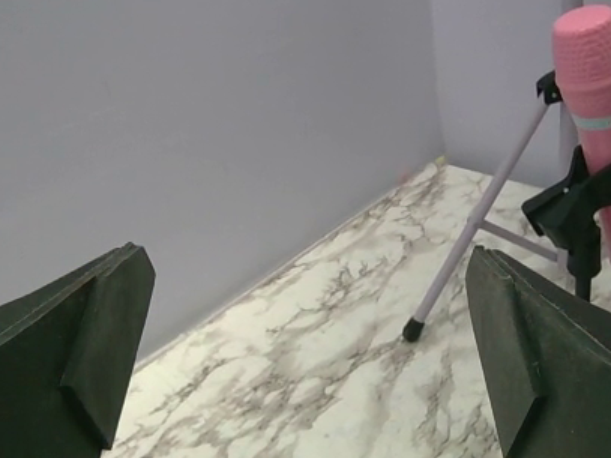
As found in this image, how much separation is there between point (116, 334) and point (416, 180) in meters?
0.892

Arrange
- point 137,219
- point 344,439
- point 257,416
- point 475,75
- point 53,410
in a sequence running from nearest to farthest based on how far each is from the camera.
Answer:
1. point 53,410
2. point 344,439
3. point 257,416
4. point 137,219
5. point 475,75

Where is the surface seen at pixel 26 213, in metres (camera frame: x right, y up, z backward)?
(-0.283, 0.016, -0.609)

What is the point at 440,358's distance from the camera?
25.57 inches

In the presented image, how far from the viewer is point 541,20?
789 mm

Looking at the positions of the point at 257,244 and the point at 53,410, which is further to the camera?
the point at 257,244

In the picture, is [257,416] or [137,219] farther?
[137,219]

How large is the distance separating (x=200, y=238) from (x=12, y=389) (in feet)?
2.208

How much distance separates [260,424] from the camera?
0.626 metres

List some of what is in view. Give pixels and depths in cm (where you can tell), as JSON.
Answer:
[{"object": "microphone", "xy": [604, 144], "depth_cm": 36.8}, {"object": "tripod leg", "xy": [461, 248]}]

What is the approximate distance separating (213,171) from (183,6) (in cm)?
20.1

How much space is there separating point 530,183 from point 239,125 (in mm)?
481

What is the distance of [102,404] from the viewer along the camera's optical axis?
0.409ft

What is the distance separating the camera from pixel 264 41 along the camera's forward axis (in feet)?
2.403

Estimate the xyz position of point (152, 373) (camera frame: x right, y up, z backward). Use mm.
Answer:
(-182, -171, -724)

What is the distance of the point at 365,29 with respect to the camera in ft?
2.756

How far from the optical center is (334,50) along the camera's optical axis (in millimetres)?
813

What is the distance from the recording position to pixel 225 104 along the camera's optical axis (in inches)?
28.49
